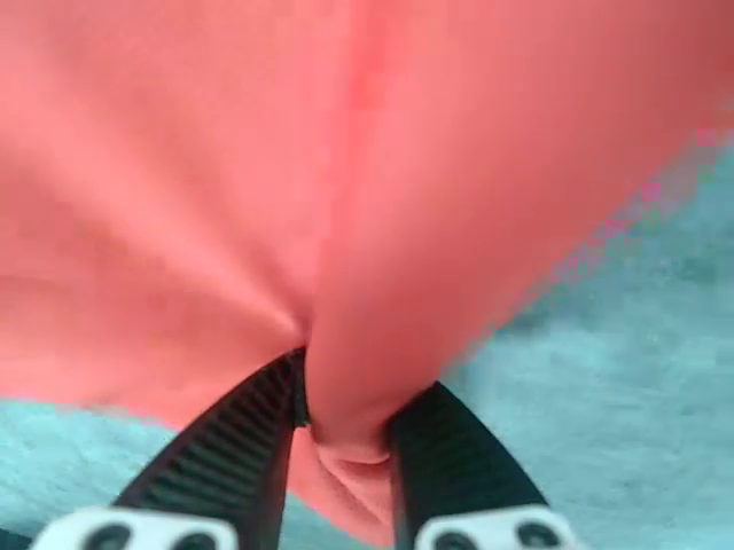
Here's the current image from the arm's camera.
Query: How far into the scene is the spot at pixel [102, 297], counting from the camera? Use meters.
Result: Around 0.12 m
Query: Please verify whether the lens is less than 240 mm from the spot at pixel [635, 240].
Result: Yes
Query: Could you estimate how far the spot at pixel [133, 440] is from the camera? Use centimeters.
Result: Around 16 cm
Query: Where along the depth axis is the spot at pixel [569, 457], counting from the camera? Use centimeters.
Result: Around 15 cm
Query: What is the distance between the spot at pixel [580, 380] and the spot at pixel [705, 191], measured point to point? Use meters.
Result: Around 0.06 m
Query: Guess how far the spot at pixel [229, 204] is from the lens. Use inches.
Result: Around 4 in
